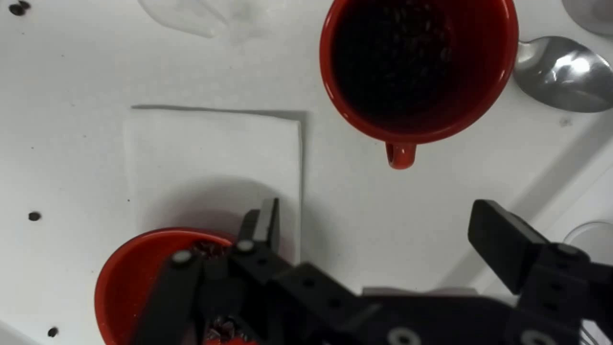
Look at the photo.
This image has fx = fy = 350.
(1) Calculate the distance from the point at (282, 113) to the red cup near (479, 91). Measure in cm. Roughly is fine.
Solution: About 14 centimeters.
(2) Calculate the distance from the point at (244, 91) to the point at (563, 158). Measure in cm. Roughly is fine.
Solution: About 23 centimeters.
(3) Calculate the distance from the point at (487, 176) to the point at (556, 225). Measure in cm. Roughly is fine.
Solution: About 6 centimeters.
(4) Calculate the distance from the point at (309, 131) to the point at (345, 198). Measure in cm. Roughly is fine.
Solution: About 6 centimeters.
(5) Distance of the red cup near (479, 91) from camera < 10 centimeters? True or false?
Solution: False.
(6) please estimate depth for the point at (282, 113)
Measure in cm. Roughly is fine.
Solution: About 27 centimeters.
